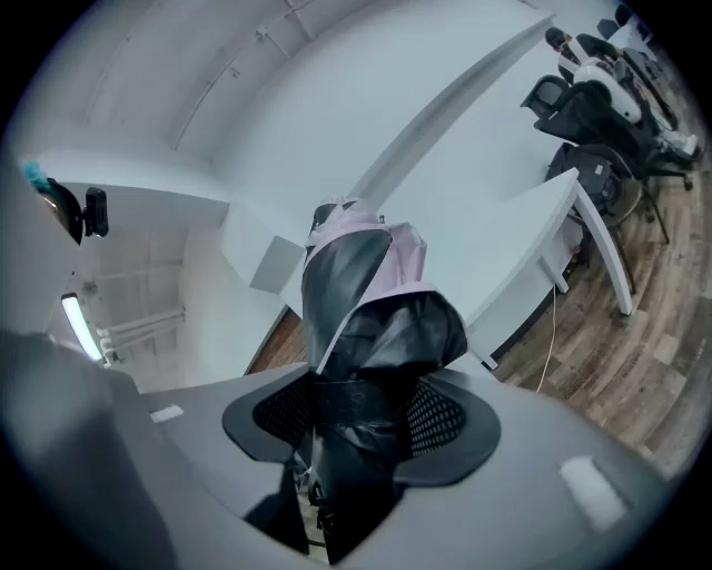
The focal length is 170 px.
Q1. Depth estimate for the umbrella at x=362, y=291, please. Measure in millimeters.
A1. About 85 mm from the camera.

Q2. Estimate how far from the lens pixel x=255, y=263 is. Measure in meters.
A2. I'd estimate 0.934 m.

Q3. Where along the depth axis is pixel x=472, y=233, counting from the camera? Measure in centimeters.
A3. About 86.7 cm from the camera.

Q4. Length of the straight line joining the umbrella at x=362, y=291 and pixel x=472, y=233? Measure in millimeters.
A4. 1081 mm or so.

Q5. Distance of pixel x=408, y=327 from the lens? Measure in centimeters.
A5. Estimated at 7.9 cm.

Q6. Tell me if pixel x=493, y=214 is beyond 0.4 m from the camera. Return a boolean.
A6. true

